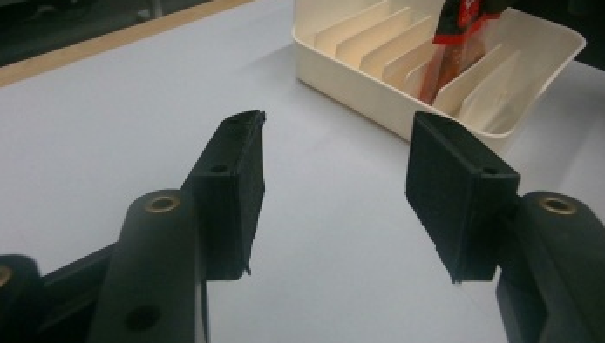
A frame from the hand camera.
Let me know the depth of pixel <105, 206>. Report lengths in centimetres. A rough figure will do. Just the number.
28
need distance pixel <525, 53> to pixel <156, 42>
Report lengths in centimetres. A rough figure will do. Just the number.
40
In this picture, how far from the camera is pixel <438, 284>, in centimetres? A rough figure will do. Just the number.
25
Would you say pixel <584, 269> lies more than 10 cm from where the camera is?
no
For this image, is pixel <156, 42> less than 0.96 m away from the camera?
yes
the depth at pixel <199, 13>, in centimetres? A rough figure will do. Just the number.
52
